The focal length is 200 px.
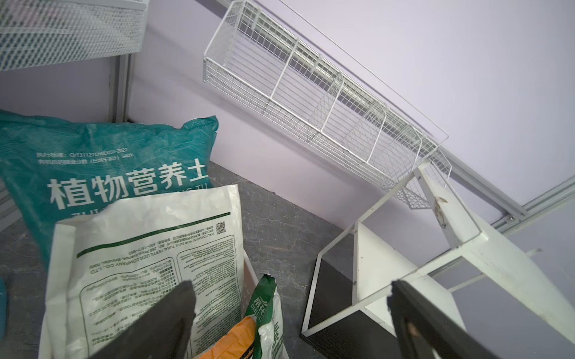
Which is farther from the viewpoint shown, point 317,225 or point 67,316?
point 317,225

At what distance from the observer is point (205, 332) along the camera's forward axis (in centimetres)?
24.0

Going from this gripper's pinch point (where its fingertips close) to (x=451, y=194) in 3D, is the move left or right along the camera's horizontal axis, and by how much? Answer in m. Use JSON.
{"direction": "right", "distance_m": 0.237}

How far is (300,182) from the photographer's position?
0.654 meters

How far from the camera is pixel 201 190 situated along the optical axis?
0.253m

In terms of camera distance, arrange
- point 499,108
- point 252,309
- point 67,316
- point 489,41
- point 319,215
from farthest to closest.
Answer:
point 319,215 → point 499,108 → point 489,41 → point 252,309 → point 67,316

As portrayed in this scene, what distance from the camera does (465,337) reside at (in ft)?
0.196

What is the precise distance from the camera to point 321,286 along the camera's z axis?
1.668 feet

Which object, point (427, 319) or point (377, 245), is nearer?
point (427, 319)

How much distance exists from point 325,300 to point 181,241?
389 mm

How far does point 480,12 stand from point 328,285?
64.4 cm

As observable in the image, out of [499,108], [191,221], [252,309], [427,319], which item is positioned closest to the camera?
[427,319]

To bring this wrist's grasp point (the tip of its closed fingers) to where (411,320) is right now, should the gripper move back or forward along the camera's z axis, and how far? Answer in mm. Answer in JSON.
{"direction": "back", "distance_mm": 18}

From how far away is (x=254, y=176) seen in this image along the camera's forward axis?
0.645m

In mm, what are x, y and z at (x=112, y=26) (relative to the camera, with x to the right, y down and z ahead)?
(-196, -156, 222)

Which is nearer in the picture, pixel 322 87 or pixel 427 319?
pixel 427 319

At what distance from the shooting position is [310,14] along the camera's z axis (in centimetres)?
42.0

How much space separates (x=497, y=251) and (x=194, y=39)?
683 millimetres

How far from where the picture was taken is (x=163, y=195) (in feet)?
0.722

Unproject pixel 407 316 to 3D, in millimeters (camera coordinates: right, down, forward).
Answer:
(46, 52, 80)

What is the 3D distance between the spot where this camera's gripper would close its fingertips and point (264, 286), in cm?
22.1

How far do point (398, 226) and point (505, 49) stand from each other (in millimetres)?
521

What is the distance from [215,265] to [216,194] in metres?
0.088

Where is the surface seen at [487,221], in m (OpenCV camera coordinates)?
(0.678, 0.143, 0.691)

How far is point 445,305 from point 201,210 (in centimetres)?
53.7

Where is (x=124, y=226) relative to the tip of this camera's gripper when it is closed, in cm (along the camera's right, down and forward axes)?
(-15.5, -0.7, 9.3)

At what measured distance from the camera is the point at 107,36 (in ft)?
0.727
